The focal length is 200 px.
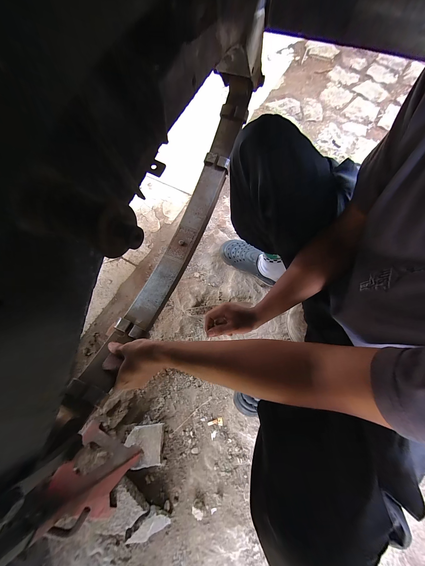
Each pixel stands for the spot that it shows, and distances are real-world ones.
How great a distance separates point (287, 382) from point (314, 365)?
39 millimetres

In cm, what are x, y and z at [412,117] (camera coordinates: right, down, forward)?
(21.0, -17.3, 20.8)

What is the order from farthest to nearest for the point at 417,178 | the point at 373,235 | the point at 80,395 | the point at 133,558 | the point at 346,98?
the point at 346,98 > the point at 133,558 > the point at 80,395 > the point at 373,235 > the point at 417,178

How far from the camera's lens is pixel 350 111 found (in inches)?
39.27

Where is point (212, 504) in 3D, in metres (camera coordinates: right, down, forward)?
(0.001, 0.619, 0.554)

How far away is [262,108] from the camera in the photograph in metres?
1.064

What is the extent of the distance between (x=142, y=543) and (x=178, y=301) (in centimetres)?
65.4

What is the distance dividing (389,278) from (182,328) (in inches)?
22.34

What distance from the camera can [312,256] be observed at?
16.00 inches

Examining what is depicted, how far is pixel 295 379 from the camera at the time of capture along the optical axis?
0.246 meters

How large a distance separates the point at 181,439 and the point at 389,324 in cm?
63.8

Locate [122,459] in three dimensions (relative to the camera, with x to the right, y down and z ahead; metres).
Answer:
(-0.235, 0.460, 0.517)

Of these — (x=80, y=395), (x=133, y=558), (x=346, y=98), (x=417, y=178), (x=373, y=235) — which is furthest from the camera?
(x=346, y=98)

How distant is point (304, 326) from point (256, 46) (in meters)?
0.672

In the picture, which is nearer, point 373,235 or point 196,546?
point 373,235

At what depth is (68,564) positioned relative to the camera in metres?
0.511

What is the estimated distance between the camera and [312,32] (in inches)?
16.34

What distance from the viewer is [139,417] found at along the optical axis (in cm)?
62.1

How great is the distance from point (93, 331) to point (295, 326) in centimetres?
68.5

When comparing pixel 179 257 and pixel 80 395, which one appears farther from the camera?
pixel 179 257

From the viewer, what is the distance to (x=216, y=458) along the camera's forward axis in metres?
0.587

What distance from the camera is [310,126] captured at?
100.3 centimetres

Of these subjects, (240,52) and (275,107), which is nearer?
(240,52)
